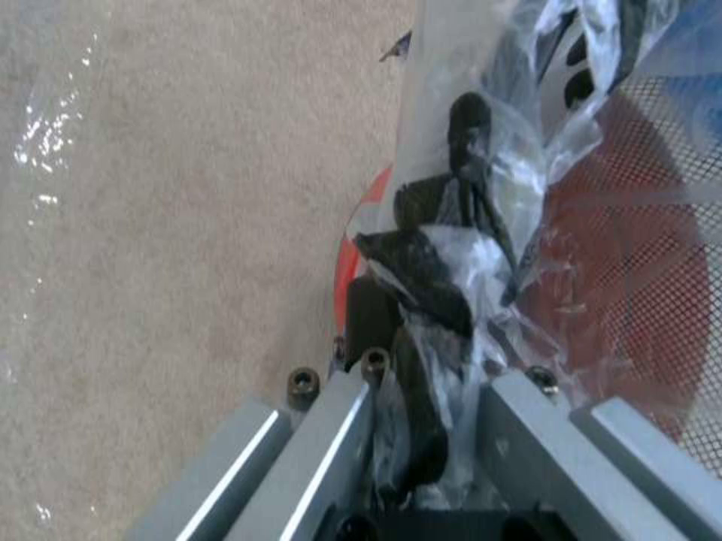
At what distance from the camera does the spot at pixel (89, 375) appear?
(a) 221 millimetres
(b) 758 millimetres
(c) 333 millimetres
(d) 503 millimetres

c

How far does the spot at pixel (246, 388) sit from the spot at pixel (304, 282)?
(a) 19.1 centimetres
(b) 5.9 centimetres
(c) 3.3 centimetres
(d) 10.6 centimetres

d

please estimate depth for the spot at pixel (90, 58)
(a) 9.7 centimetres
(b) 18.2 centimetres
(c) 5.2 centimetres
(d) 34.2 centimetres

d

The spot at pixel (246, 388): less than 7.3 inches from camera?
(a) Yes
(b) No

b

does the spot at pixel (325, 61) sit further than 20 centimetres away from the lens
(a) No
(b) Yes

b

